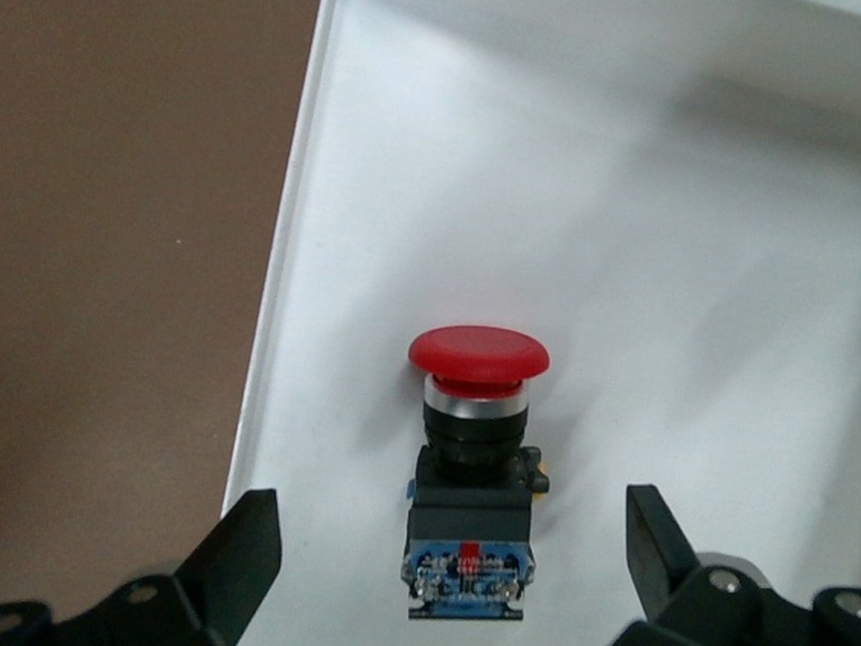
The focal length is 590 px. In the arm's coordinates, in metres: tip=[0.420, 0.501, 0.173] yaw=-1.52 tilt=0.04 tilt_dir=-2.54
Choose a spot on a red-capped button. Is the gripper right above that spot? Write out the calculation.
Red-capped button: at (474, 474)
Where the gripper would land: (452, 497)
Gap right in the image ≈ 0.007 m
Gap up in the image ≈ 0.010 m
Image right, in the arm's axes = (cos(yaw), sin(yaw)) = (cos(-1.52), sin(-1.52)) = (0.051, -0.999)
Image up, in the arm's axes = (-sin(yaw), cos(yaw)) = (0.999, 0.051)
Move = gap right * image right + gap up * image up = 0.007 * (0.051, -0.999) + 0.010 * (0.999, 0.051) = (0.010, -0.006) m
New position = tip + move = (0.420, 0.501) + (0.010, -0.006) = (0.430, 0.495) m
Length of the move = sqrt(0.010^2 + (-0.006)^2) = 0.012 m
Lined up (within 0.02 m)? 0.012 < 0.02, so yes
